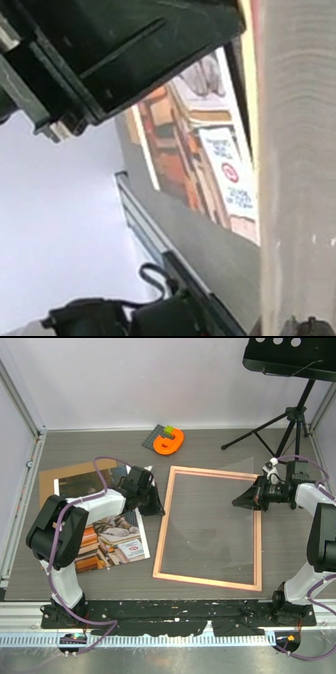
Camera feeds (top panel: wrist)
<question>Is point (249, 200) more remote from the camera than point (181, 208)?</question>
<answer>No</answer>
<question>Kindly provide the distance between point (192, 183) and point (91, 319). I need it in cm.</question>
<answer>17.5 cm</answer>
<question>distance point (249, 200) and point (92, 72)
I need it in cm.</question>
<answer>14.8 cm</answer>
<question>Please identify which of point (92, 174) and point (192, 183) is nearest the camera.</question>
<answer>Point (192, 183)</answer>
